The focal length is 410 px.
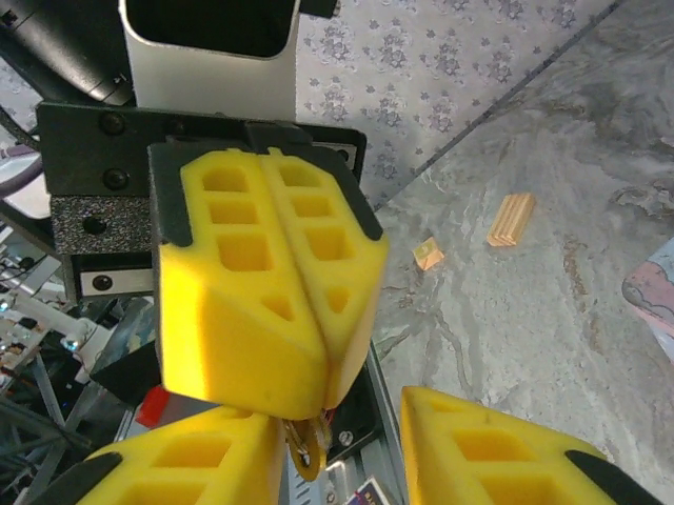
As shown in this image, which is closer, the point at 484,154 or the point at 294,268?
the point at 294,268

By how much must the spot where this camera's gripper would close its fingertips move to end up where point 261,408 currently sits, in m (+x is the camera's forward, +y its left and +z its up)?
(-0.016, 0.015, 0.006)

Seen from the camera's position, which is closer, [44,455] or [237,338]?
[237,338]

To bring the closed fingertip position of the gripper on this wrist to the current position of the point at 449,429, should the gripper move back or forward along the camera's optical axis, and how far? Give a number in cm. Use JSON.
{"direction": "back", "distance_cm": 2.2}

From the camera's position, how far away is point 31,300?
3.468ft

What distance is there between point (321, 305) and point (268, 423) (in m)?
0.02

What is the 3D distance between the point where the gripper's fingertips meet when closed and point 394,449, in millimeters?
292

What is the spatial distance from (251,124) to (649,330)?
29.3 cm

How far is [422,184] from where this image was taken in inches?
24.53

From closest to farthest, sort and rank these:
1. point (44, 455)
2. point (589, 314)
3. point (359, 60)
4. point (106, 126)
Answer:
point (106, 126) < point (589, 314) < point (359, 60) < point (44, 455)

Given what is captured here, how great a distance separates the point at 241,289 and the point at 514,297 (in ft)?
1.13

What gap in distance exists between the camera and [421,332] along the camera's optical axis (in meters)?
0.42

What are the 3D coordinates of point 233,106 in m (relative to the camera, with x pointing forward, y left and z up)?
(0.131, 0.034, 0.047)

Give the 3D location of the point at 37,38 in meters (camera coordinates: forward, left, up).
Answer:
(0.153, 0.113, 0.081)

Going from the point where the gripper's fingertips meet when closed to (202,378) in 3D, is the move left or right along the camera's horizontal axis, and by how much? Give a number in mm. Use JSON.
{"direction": "left", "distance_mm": 28}

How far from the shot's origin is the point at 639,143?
1.255 ft

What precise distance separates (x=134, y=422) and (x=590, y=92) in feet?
2.90

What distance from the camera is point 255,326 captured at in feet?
0.23

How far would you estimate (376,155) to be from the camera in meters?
0.68

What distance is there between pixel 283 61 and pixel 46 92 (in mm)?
109

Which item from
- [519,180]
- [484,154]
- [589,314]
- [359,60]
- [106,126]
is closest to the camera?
[106,126]

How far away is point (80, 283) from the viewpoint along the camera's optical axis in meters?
0.13

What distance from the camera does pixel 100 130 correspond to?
0.11 metres

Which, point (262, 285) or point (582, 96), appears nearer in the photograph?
point (262, 285)

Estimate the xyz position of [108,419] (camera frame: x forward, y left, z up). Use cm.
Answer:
(251.8, 141.9, -102.9)

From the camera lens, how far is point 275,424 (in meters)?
0.08

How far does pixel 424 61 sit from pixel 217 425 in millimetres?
649
